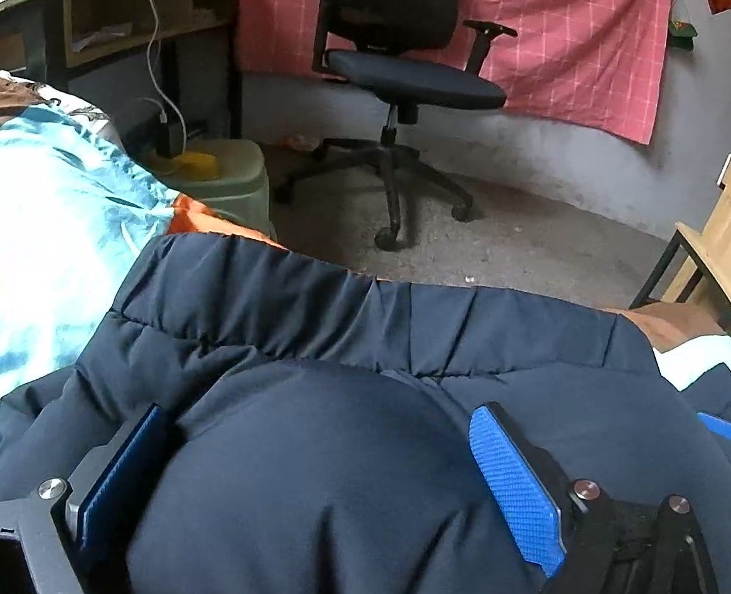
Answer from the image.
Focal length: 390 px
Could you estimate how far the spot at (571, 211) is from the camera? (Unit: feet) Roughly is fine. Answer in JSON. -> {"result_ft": 5}
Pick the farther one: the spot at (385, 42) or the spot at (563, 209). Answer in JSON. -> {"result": "spot at (563, 209)"}
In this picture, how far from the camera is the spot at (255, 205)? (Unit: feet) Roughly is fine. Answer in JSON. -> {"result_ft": 2}
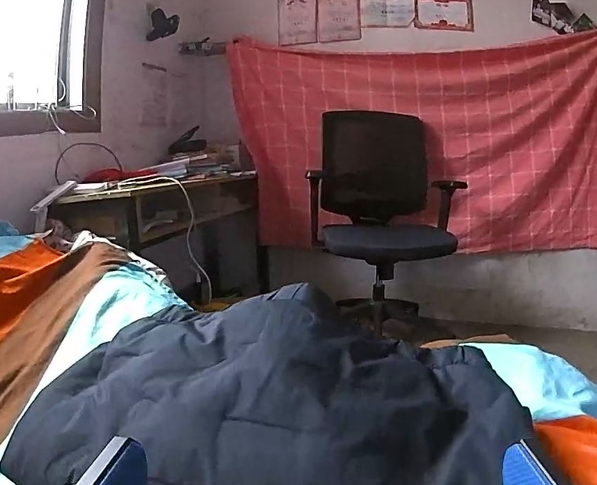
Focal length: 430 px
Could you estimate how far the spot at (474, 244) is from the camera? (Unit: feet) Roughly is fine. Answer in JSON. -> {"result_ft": 6}
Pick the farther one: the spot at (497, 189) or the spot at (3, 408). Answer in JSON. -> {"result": "spot at (497, 189)"}
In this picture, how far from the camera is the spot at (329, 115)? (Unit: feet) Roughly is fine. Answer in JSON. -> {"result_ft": 6}
